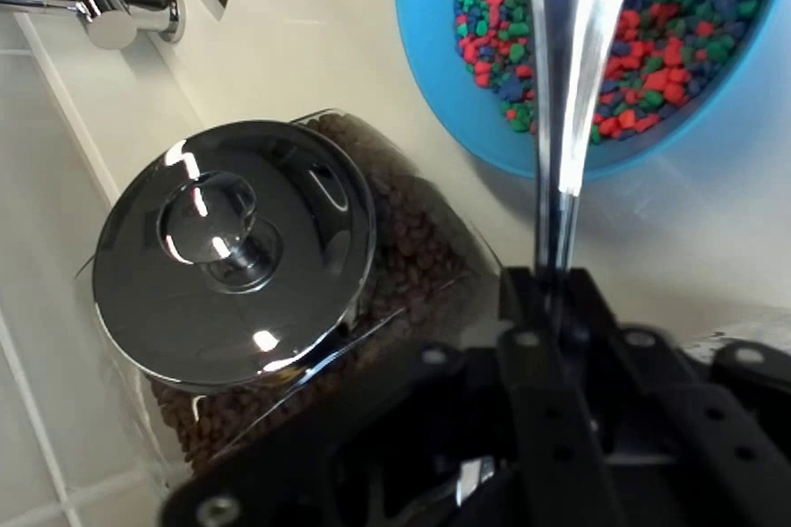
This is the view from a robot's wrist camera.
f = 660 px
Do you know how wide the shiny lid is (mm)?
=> 127 mm wide.
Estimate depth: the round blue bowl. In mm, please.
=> Approximately 317 mm.
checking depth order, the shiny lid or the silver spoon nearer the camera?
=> That's the silver spoon.
